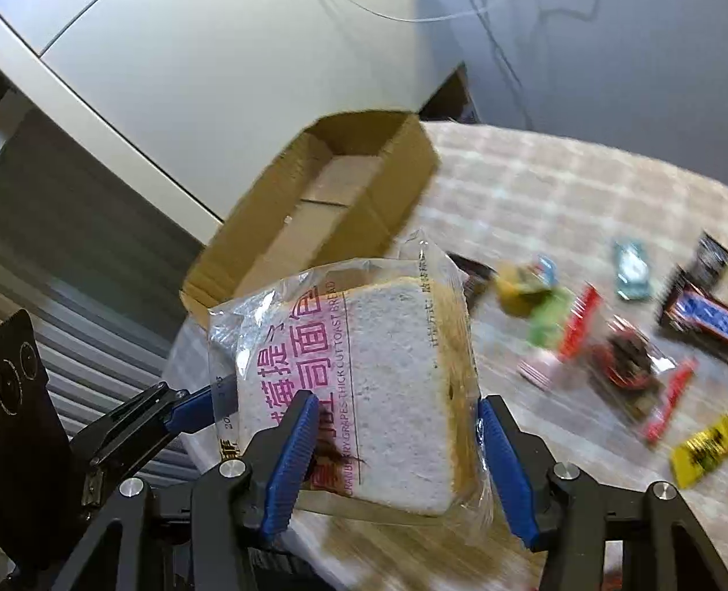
Operator: Tell me the distance from the viewpoint to the open brown cardboard box near (368, 189). (in inches) Number only.
Robot: 10.7
Operator: How much farther off is the point at (114, 169) than the round desk near (593, 200), in inches? Number only.
Robot: 3.7
Operator: The point at (456, 387) is how far from the camera, in inches? Number only.
Robot: 4.1
Operator: i need the depth for the point at (217, 377)
(in inches) Number only.
Robot: 6.1
Operator: At what distance from the camera does the point at (627, 447) appear, in inches? Number only.
Robot: 5.8
